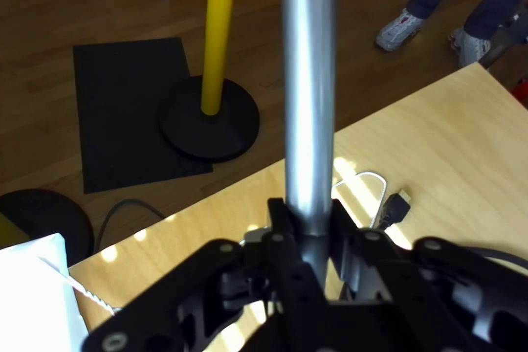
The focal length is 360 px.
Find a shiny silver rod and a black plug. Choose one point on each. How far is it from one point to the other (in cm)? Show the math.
Shiny silver rod: pixel (309, 25), depth ≈ 12.7 cm
Black plug: pixel (396, 207), depth ≈ 32.4 cm
Difference across the image ≈ 14.1 cm
Depth difference = 32.4 − 12.7 = 19.7 cm
Total distance = √(difference across the image² + depth difference²) = √(14.1² + 19.7²) = 24.2 cm
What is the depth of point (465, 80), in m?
0.427
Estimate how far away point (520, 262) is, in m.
0.323
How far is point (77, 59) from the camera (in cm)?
132.5
